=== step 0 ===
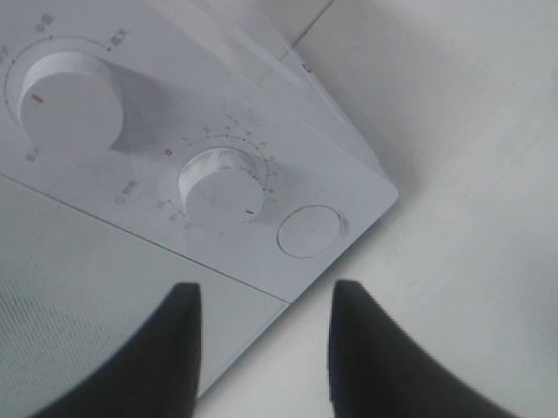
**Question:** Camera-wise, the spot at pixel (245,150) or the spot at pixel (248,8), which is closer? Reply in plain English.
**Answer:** The spot at pixel (245,150).

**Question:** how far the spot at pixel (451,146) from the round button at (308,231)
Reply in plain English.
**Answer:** Close to 3.7 inches.

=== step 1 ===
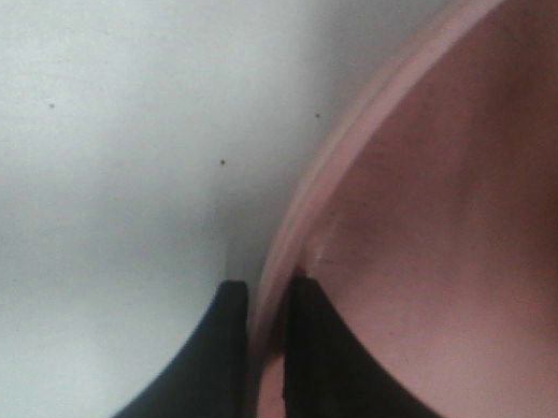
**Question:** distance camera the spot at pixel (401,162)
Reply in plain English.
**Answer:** 4.3 inches from the camera.

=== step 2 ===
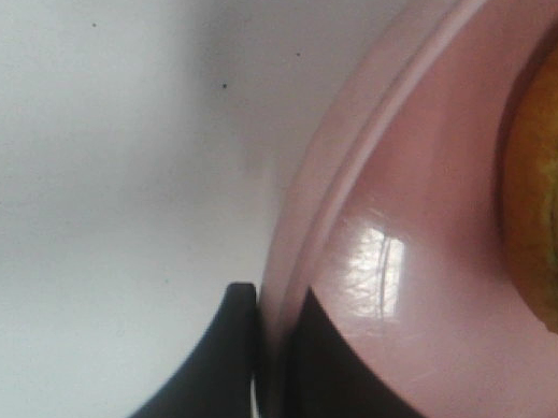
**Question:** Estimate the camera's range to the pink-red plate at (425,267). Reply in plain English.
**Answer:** Roughly 5.2 inches.

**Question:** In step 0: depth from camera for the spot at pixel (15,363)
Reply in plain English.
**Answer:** It's 11.3 inches away.

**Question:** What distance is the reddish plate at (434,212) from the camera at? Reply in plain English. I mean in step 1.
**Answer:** Roughly 4.6 inches.

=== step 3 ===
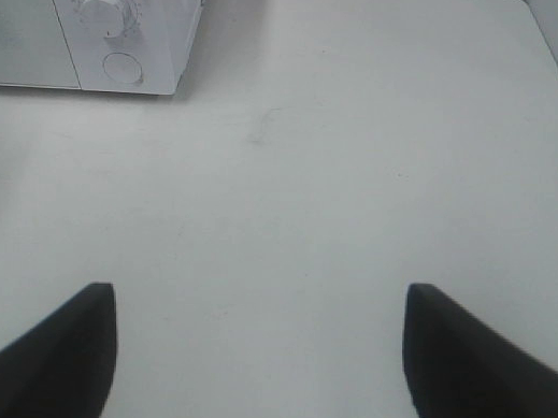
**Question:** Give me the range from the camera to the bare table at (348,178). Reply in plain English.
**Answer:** I'd estimate 18.7 inches.

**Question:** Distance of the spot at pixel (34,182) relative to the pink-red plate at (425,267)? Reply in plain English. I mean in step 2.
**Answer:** I get 4.0 inches.

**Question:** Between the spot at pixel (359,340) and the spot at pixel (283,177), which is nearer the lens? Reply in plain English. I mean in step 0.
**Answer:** Should be the spot at pixel (359,340).

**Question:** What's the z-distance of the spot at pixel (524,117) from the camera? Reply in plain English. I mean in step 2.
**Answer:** Maybe 4.9 inches.

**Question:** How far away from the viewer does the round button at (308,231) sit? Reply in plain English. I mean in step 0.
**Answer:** Somewhere near 11.3 inches.

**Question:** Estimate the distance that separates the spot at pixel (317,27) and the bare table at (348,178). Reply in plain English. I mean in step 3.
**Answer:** Just about 9.4 inches.

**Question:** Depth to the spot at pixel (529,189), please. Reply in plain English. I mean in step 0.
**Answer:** Depth: 10.1 inches.

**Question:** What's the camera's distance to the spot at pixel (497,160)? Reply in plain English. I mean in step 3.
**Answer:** It's roughly 19.4 inches from the lens.

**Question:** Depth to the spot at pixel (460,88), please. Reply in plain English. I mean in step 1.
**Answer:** 4.2 inches.

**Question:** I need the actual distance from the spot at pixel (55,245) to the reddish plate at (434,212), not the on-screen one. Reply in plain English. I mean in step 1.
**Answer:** I'd say 3.2 inches.

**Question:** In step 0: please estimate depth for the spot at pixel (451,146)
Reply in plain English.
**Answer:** Somewhere near 11.9 inches.

